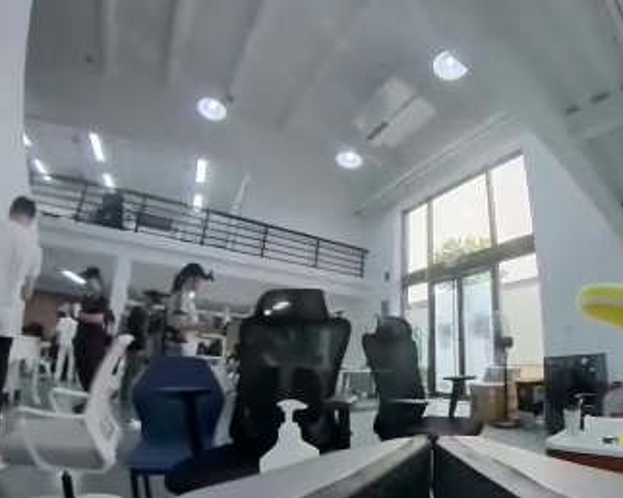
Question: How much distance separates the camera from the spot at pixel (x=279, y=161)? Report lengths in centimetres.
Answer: 732.7cm

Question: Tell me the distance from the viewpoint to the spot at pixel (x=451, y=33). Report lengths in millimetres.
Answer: 1167mm

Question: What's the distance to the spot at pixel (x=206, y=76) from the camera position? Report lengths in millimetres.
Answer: 5845mm

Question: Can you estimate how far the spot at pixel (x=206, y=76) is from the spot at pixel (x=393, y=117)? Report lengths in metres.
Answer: 3.794m

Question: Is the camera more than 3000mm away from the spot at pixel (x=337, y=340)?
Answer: no

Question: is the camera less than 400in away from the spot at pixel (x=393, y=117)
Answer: yes

